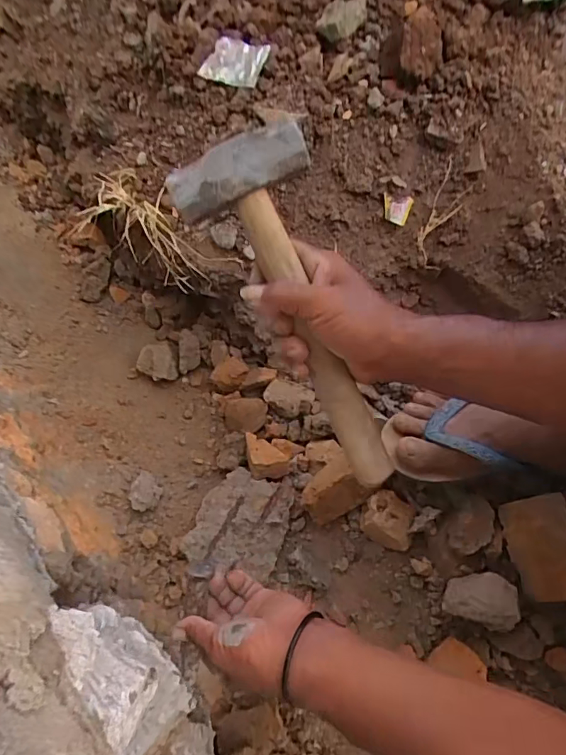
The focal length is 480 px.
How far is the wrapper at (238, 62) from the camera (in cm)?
58.4
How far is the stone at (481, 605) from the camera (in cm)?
52.8
